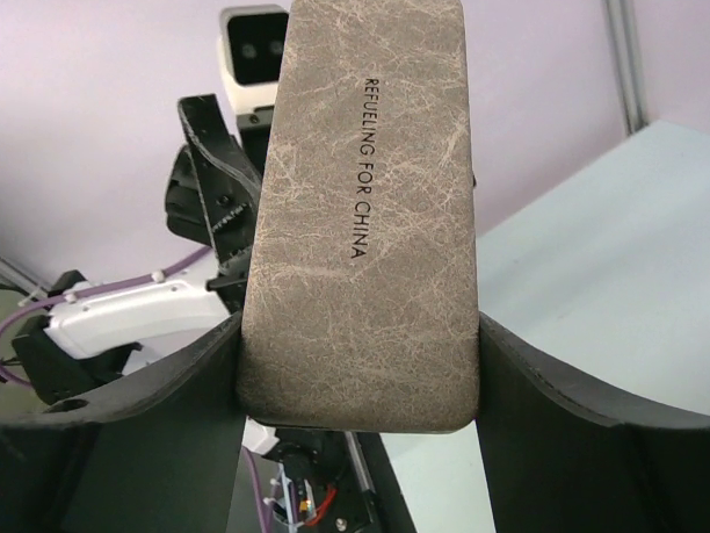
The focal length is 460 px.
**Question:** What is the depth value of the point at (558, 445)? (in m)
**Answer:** 0.07 m

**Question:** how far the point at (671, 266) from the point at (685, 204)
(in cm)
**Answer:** 12 cm

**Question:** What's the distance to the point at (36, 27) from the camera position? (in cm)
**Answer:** 57 cm

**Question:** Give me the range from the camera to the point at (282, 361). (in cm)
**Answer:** 12 cm

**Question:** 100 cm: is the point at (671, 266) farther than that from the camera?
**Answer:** nope

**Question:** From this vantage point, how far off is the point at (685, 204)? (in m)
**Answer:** 0.66 m

